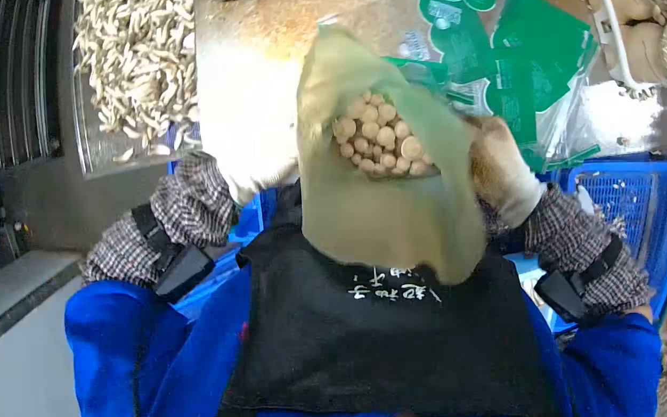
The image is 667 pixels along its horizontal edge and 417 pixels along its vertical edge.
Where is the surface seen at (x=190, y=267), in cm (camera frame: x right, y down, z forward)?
(-14.6, 6.3, 30.8)

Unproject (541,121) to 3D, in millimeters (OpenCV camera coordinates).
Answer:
(432, -171, 562)

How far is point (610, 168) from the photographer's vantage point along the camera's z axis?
0.735 metres

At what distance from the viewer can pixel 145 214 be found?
1.021 feet

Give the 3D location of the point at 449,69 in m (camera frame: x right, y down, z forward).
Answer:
(0.216, -0.255, 0.541)

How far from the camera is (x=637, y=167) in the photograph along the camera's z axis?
2.327 ft

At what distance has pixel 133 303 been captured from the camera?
0.831 ft

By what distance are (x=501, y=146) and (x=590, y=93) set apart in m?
0.471

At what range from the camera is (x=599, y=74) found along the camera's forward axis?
50.5cm

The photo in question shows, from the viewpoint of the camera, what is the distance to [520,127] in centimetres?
57.1

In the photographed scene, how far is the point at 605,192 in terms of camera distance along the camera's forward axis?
787 millimetres

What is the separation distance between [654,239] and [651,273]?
133 millimetres

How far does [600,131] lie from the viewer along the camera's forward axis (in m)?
0.549

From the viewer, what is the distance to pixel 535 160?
59.1cm
